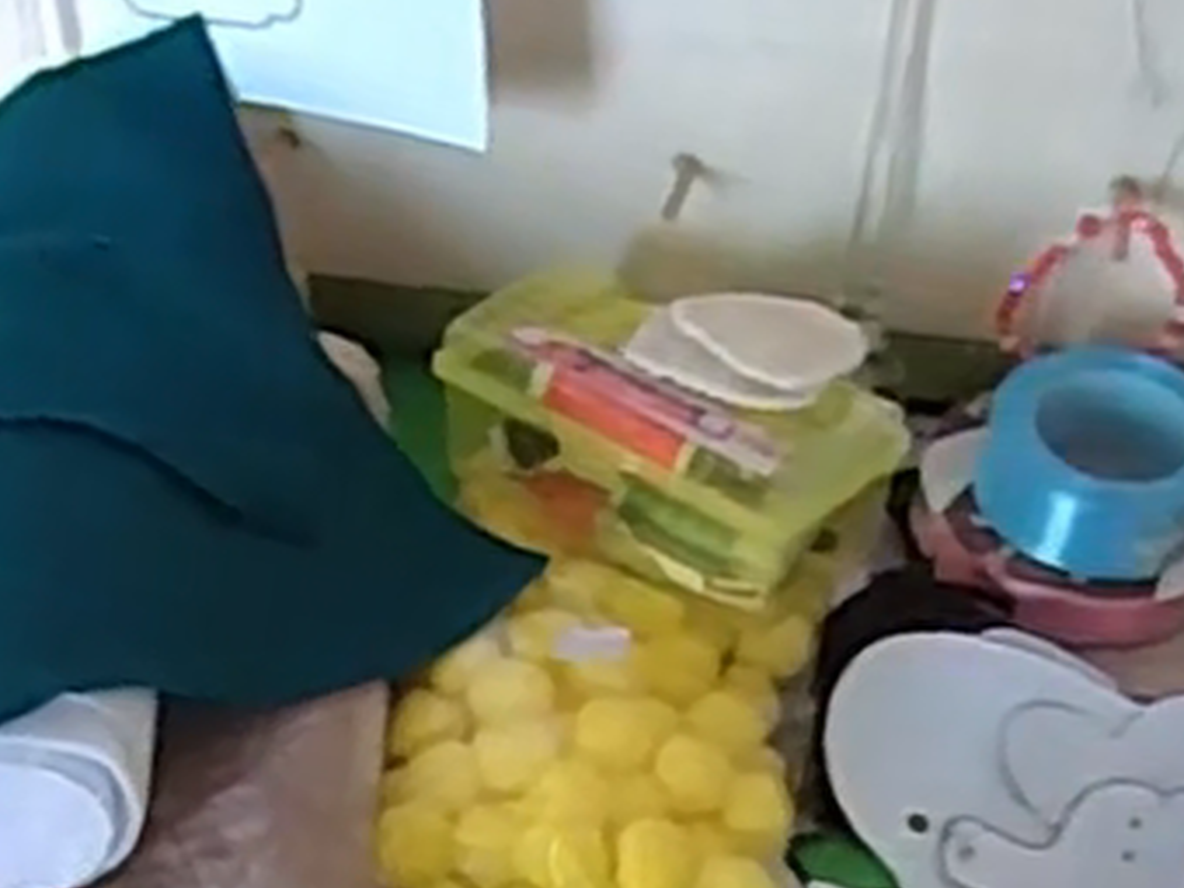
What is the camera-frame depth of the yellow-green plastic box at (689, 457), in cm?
59.0
